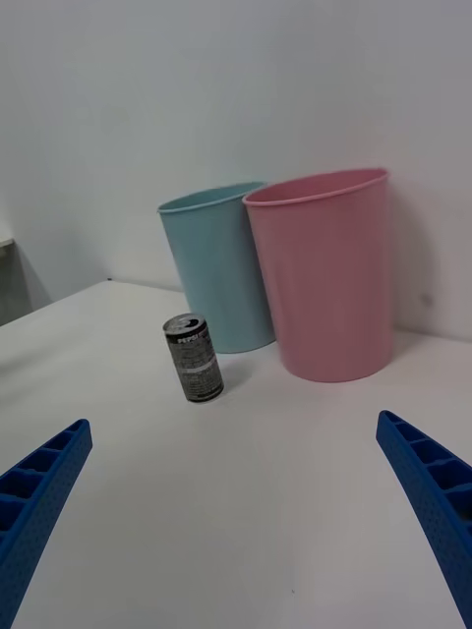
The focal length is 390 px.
What's the minimum gripper opening that fits around the pink bin at (x=324, y=260), in centimetres? Just the number.
13.8
What length does the can have, in centimetres? Just the number.
11.1
Width of the can please. Report lengths in centimetres. Just the number.
5.0
Is it the pink bin at (x=324, y=260) or the light blue bin at (x=213, y=250) that's closer to the camera?
pink bin
Let me know the length of the pink bin at (x=324, y=260). Report lengths in centimetres. Just the number.
25.9
